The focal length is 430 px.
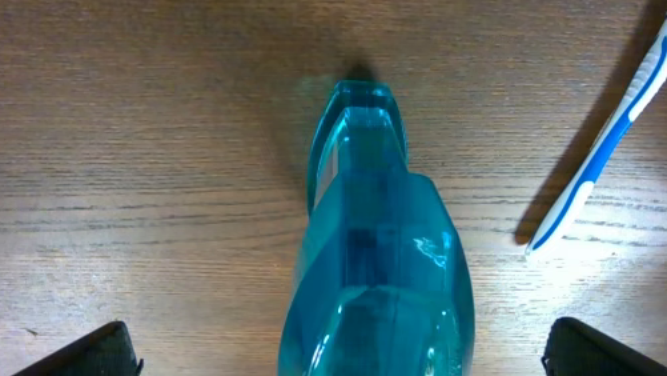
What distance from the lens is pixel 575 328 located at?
0.276ft

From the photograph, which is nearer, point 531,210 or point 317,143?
point 317,143

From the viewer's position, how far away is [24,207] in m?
0.215

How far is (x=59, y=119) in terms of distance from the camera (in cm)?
19.6

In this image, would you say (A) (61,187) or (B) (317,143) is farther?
(A) (61,187)

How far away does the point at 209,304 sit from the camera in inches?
9.39

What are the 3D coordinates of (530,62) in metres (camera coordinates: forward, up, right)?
(0.182, 0.054, 0.084)

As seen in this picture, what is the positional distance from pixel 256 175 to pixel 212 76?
48 millimetres

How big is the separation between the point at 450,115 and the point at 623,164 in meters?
0.089

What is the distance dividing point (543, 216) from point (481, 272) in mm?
43

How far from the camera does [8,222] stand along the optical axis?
0.717ft

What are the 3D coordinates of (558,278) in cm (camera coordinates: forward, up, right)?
(22.9, -4.9, 12.2)

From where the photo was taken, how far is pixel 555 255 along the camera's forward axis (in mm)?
223

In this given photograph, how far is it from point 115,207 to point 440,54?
0.554 feet

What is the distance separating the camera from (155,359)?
10.06 inches

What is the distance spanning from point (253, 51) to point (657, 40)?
6.54 inches

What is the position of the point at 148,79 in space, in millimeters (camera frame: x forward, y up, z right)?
(188, 47, -80)

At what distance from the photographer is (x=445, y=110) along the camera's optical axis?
0.629 ft

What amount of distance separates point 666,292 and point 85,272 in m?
0.316

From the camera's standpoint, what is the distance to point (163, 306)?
0.239 metres

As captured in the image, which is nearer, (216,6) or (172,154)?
(216,6)

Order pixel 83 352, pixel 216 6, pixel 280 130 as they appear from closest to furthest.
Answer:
1. pixel 83 352
2. pixel 216 6
3. pixel 280 130

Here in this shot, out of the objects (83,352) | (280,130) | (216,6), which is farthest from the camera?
(280,130)
